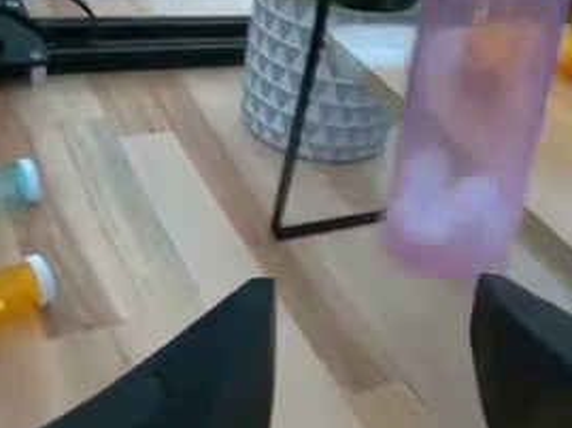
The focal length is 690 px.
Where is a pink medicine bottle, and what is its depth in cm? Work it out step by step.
Position in the image: (483, 81)
Edge pixels: (413, 47), (550, 85)
Span in pixels = sqrt((550 - 413)**2 + (85 - 47)**2) = 142 px
True span ~ 2.2 cm
Depth = focal length * true span / span in pixels = 690 * 2.2 / 142 = 10.7 cm
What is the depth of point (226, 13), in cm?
72.7
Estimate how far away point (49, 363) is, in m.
0.34
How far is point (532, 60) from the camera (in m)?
0.11
